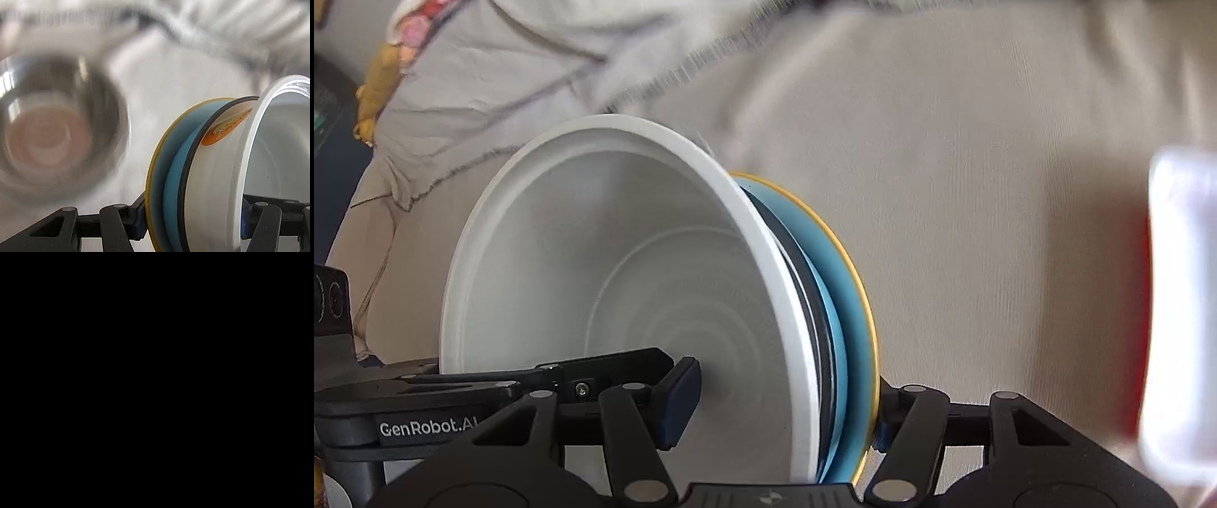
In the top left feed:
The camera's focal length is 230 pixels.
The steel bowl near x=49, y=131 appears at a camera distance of 0.248 m.
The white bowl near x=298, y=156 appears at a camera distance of 0.151 m.
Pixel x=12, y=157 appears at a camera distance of 0.213 m.
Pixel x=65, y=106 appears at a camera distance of 0.268 m.
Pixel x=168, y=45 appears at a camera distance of 0.439 m.
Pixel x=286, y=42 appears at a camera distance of 0.590 m.
